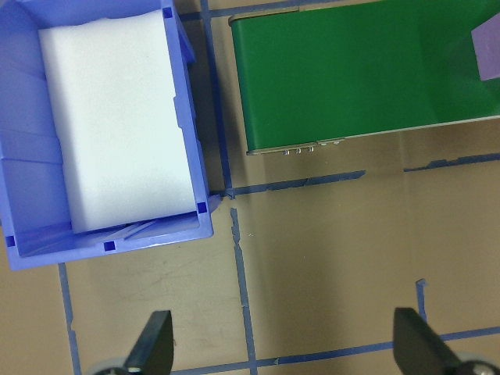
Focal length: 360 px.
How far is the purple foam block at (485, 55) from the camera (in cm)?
37.9
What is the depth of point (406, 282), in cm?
49.1
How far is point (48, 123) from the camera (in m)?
0.439
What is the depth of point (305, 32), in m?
0.411
